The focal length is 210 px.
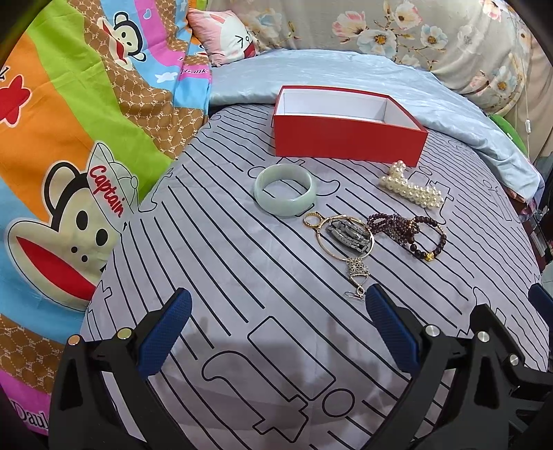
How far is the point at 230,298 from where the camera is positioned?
0.178m

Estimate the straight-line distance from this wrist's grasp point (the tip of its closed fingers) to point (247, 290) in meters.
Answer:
0.063

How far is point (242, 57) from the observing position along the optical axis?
775 millimetres

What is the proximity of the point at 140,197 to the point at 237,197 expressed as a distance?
0.182 m

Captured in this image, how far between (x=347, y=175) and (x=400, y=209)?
0.084 meters

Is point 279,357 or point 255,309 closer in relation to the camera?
point 279,357

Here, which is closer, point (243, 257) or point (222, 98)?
point (243, 257)

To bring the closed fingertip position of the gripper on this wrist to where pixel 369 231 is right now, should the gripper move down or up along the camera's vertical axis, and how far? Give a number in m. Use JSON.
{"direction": "up", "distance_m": 0.028}

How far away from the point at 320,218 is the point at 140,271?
0.679 ft

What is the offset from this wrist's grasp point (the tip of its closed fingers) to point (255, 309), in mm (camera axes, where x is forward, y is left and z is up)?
(40, 18, -38)

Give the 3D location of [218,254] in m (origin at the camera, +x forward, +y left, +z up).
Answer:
(0.205, 0.058, -0.030)

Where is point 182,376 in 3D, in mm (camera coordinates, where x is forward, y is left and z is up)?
(130, 78, -125)

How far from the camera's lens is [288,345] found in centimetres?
15.0

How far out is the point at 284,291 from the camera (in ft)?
0.591

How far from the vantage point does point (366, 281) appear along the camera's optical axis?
0.182m

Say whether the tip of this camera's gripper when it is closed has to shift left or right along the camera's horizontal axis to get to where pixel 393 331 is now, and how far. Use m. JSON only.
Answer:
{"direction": "right", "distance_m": 0.052}

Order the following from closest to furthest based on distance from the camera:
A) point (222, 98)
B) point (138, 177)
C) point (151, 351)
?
point (151, 351) < point (138, 177) < point (222, 98)

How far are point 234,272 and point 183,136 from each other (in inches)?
14.69

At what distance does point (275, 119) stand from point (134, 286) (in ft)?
0.867

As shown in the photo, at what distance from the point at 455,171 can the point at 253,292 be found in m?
0.396

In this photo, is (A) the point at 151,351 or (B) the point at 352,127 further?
(B) the point at 352,127

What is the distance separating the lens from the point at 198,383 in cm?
12.8

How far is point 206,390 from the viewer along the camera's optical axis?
12.4cm

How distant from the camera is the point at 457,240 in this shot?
0.196 meters

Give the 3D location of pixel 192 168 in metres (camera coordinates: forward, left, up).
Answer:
(0.294, 0.126, 0.084)

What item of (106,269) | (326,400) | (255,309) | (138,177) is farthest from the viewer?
(138,177)

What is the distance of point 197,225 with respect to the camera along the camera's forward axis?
228 millimetres
